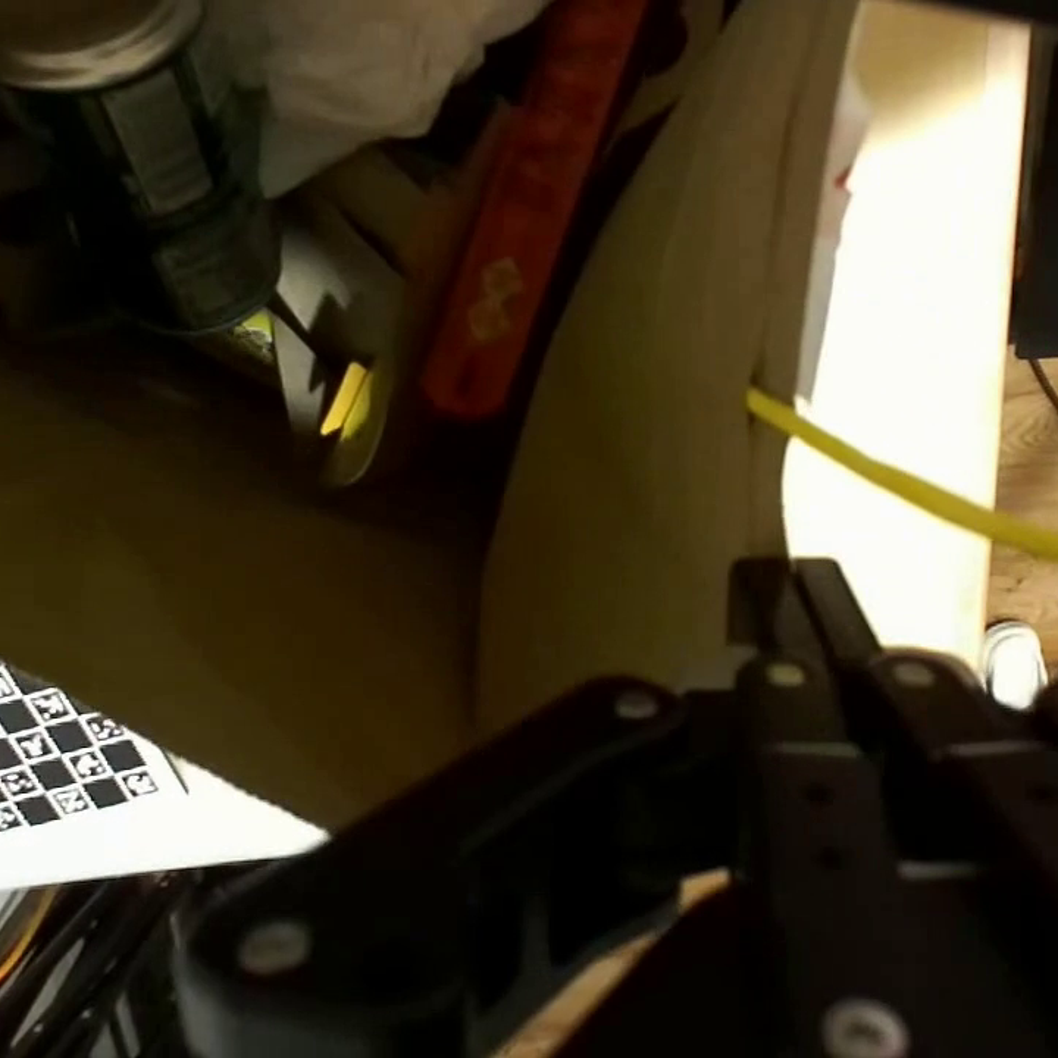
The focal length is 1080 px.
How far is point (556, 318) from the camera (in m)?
0.340
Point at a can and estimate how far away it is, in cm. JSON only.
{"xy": [105, 68], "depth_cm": 24.7}
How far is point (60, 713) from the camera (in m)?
0.561
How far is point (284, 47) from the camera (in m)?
0.274
